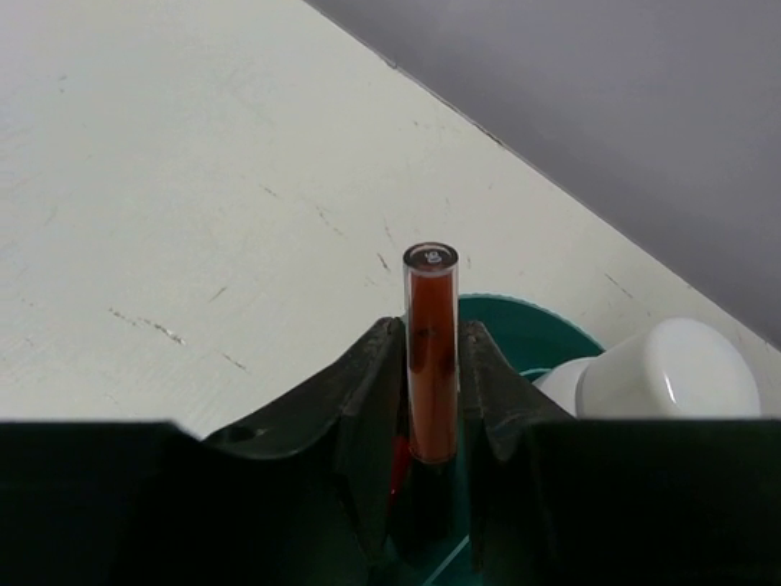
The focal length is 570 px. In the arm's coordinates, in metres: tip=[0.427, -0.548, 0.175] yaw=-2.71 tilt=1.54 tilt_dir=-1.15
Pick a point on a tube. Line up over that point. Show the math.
Tube: pixel (429, 262)
Where the gripper would land: (301, 486)
Offset right in the picture ≈ -0.012 m, after correcting for the viewing angle (in raw pixels, the point is right of the landing spot)
Offset up in the picture ≈ 0.001 m
Picture right, in the arm's axes = (cos(yaw), sin(yaw)) = (cos(-2.71), sin(-2.71)) = (-0.908, -0.418)
Picture up, in the arm's axes = (-sin(yaw), cos(yaw)) = (0.418, -0.908)
Move = offset right × picture right + offset up × picture up = -0.012 × (-0.908, -0.418) + 0.001 × (0.418, -0.908) = (0.011, 0.004) m
New position = tip + move = (0.427, -0.548) + (0.011, 0.004) = (0.438, -0.544) m
Distance to move = √(0.011² + 0.004²) = 0.012 m
Lined up to begin with (within 0.02 m)? 0.012 < 0.02, so yes
